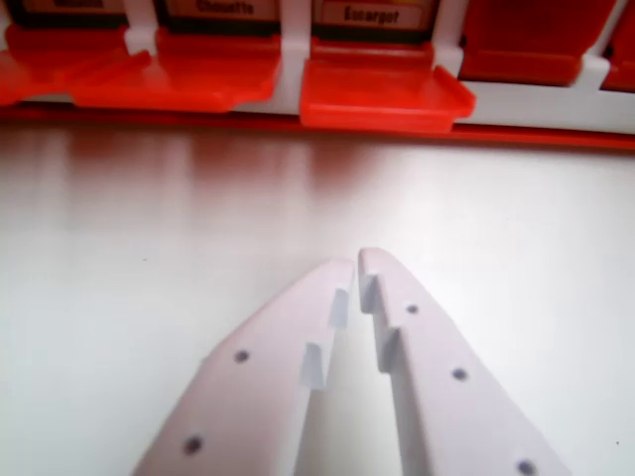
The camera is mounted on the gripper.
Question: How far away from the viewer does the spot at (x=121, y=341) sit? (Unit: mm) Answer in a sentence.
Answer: The spot at (x=121, y=341) sits 87 mm from the camera.

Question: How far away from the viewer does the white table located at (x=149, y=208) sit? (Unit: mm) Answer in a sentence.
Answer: The white table located at (x=149, y=208) sits 90 mm from the camera.

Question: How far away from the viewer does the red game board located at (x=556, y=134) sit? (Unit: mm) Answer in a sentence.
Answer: The red game board located at (x=556, y=134) sits 86 mm from the camera.

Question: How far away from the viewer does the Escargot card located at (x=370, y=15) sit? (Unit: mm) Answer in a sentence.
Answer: The Escargot card located at (x=370, y=15) sits 71 mm from the camera.

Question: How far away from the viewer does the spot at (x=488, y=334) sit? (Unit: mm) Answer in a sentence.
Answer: The spot at (x=488, y=334) sits 90 mm from the camera.

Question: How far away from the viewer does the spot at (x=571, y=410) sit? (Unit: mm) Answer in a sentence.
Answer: The spot at (x=571, y=410) sits 89 mm from the camera.

